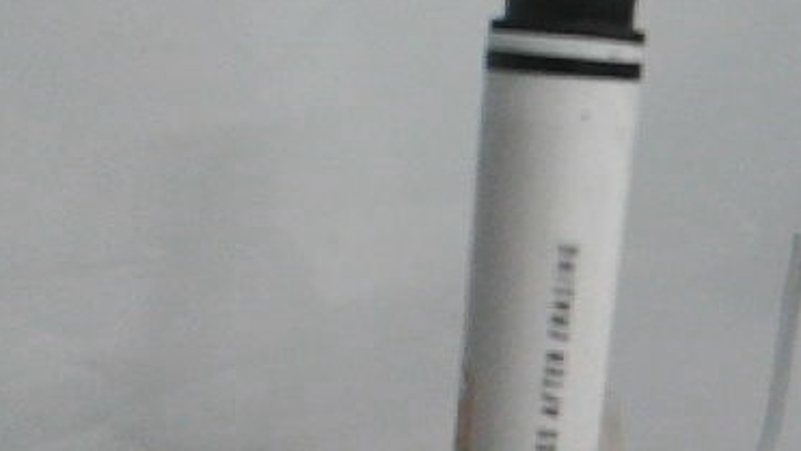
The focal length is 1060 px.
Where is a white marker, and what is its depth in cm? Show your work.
Position in the image: (562, 87)
Edges: (461, 399), (601, 411)
Size in the image = sqrt((601 - 461)**2 + (411 - 399)**2) = 141 px
True size ~ 1.3 cm
Distance from the camera = focal length * true size / size in the image = 1060 * 1.3 / 141 = 9.8 cm
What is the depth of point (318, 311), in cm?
18.5
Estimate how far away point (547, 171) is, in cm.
9.4
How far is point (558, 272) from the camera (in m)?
0.095
